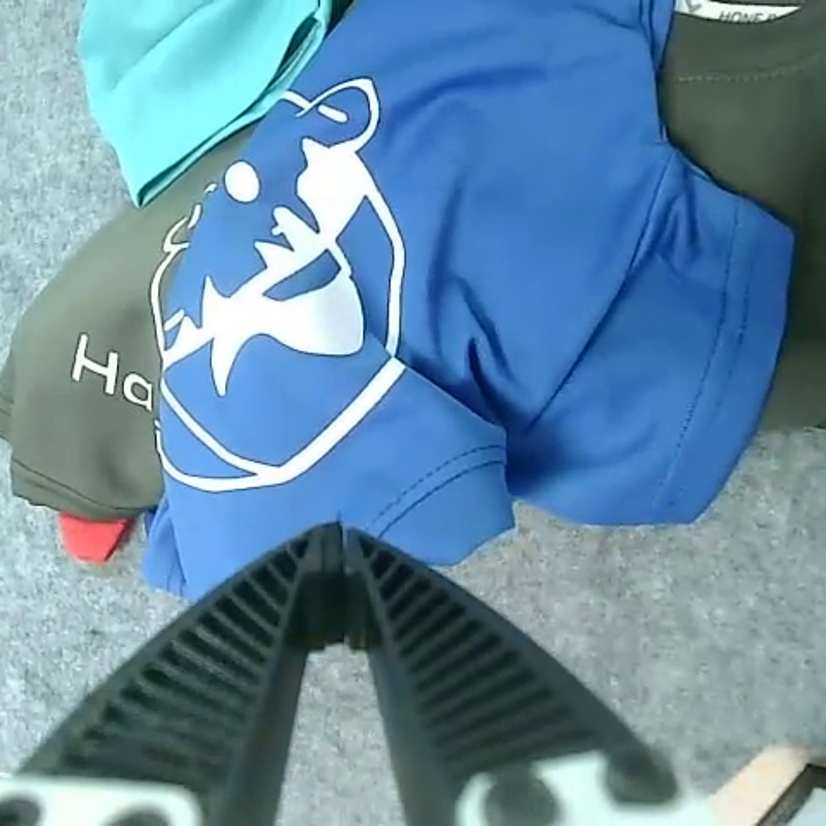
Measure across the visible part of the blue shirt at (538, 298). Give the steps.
Actual size ≈ 19.8 cm
Edge pixels: (154, 298), (785, 298)
Size in pixels = 785 - 154 = 631 px
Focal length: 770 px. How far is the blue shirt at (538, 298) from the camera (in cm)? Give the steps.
Depth = focal length · actual size / size in pixels = 770 · 19.8 / 631 = 24.2 cm
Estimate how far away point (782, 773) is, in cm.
24.8
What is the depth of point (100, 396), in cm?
29.0
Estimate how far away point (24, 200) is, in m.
0.366
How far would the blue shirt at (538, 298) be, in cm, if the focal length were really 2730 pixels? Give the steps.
Depth = focal length · actual size / size in pixels = 2730 · 19.8 / 631 = 85.7 cm
